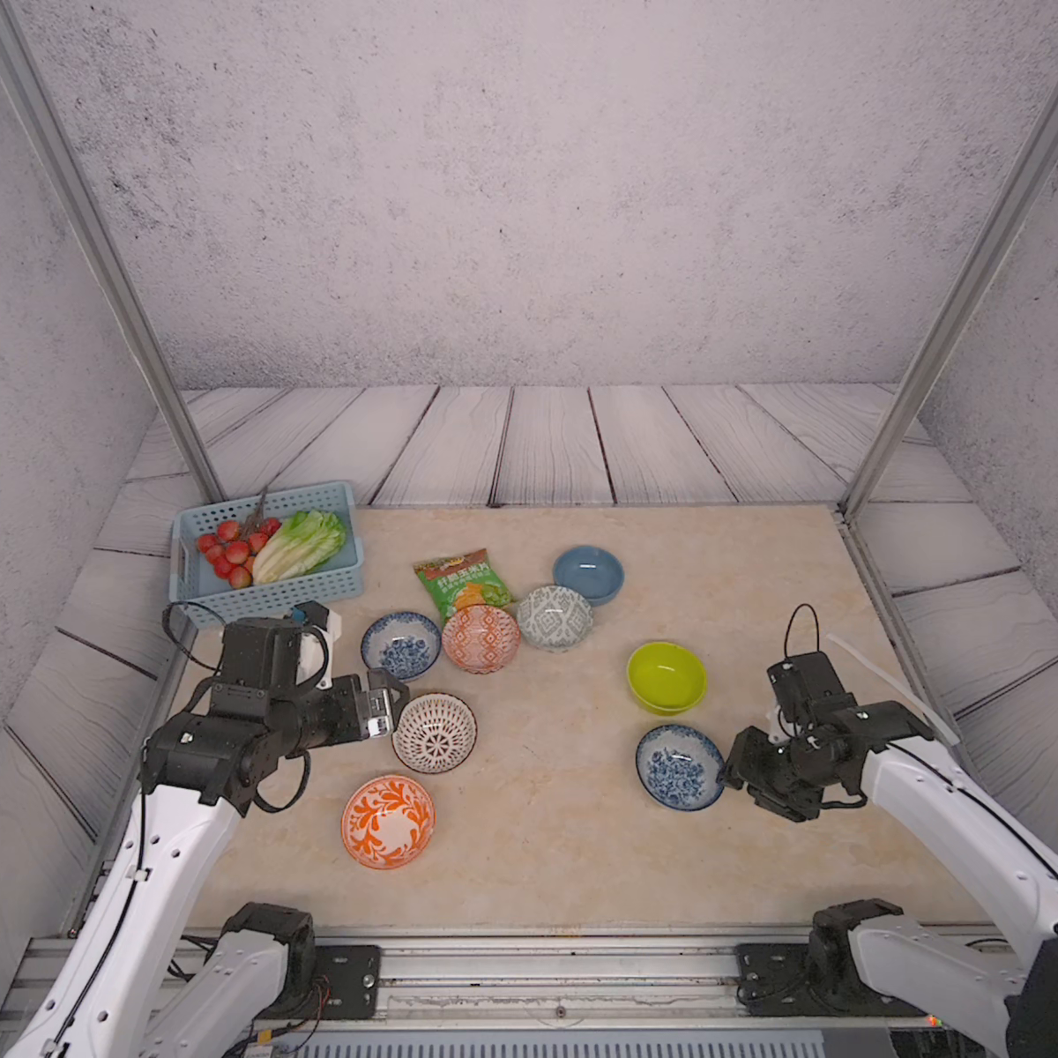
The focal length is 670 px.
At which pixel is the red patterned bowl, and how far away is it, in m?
(478, 637), 1.037 m
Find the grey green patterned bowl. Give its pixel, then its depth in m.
(555, 617), 1.063 m
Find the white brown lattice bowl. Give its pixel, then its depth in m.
(435, 734), 0.930 m
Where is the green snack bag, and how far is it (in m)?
(469, 579), 1.077 m
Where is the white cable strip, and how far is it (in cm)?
(890, 681), 99.2 cm
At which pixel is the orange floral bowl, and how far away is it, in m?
(387, 822), 0.854 m
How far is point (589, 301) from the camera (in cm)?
97.4
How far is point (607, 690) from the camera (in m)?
1.001
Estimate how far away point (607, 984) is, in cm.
75.7
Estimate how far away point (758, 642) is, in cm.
104.7
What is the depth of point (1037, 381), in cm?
84.2
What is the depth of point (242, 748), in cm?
49.7
